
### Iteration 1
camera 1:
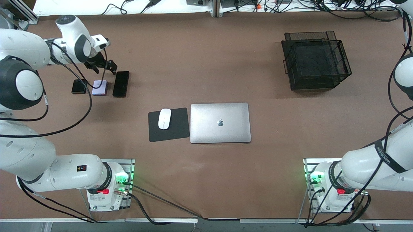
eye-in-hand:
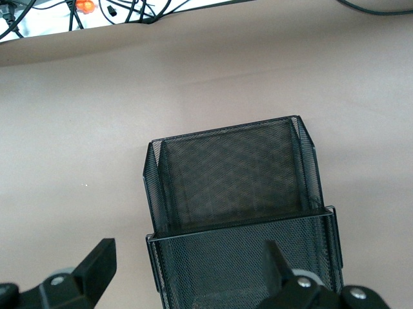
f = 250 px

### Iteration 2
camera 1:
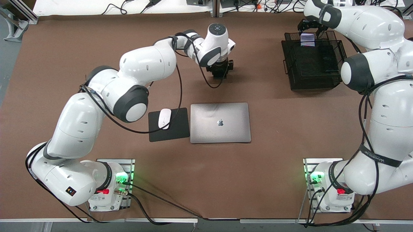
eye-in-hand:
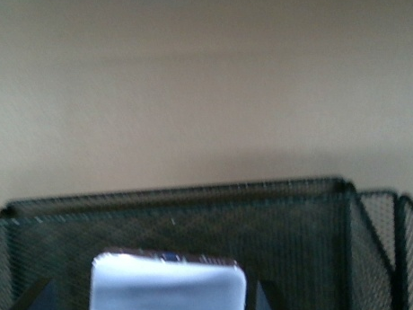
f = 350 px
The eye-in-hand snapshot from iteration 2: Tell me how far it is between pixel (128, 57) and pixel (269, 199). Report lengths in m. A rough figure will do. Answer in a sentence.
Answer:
Taking depth into account, pixel (128, 57) and pixel (269, 199) are 0.14 meters apart.
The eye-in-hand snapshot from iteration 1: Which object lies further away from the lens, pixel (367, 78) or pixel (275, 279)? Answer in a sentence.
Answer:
As for pixel (367, 78) and pixel (275, 279), the farther away is pixel (367, 78).
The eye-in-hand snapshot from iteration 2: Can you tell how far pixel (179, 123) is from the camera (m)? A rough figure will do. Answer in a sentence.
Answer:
The range from the camera to pixel (179, 123) is 0.24 meters.
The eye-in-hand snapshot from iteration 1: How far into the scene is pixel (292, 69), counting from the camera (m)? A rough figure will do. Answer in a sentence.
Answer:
The camera sees pixel (292, 69) at a depth of 0.45 meters.
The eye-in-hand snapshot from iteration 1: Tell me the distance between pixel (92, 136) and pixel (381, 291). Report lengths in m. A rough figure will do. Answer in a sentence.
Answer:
The Euclidean distance from pixel (92, 136) to pixel (381, 291) measures 0.63 meters.
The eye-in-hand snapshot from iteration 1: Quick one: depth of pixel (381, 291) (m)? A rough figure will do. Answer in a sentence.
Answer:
The distance from the camera to pixel (381, 291) is 0.47 meters.
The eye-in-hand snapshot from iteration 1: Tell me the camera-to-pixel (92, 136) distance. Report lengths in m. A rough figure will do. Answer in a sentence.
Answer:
Along the camera's viewing axis, pixel (92, 136) is 0.49 meters out.
